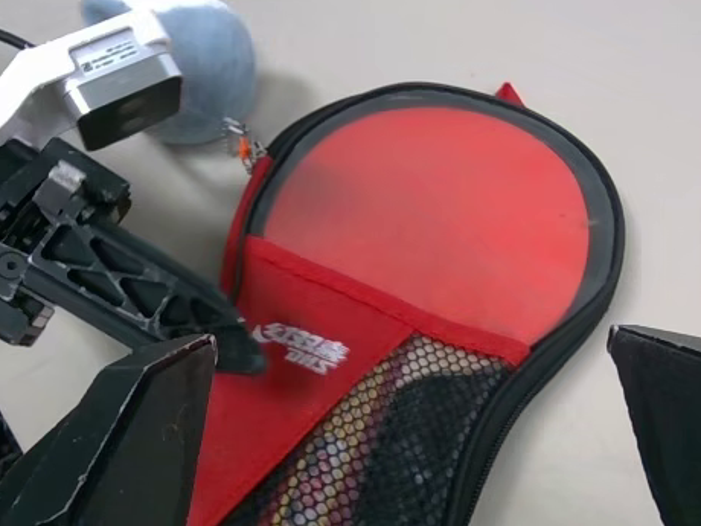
A straight line from the spot at pixel [334, 514] to the case at [403, 375] would be 2.3 inches long.
The case at [403, 375] appears at a camera distance of 9.4 inches.
Of the spot at pixel [334, 514] and the spot at pixel [256, 128], the more remote from the camera is the spot at pixel [256, 128].
The picture puts the spot at pixel [115, 183] at a depth of 8.3 inches.
Measured from the camera, the farther of the spot at pixel [284, 249] and the spot at pixel [194, 378] is the spot at pixel [284, 249].
The spot at pixel [285, 397] lies at roughly 9.3 inches from the camera.
Measured from the camera, the spot at pixel [226, 195] is 12.0 inches away.
